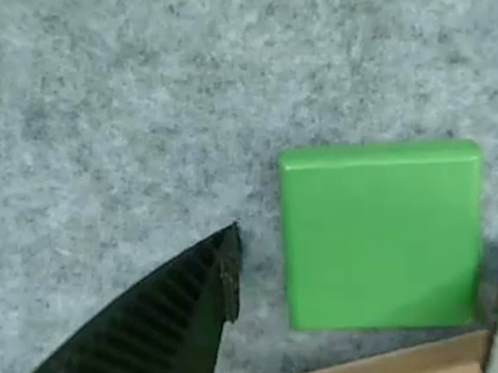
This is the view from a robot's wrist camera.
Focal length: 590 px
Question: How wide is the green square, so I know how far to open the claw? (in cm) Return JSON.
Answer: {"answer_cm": 3.5}

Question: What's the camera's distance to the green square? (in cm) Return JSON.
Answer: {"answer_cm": 10.5}

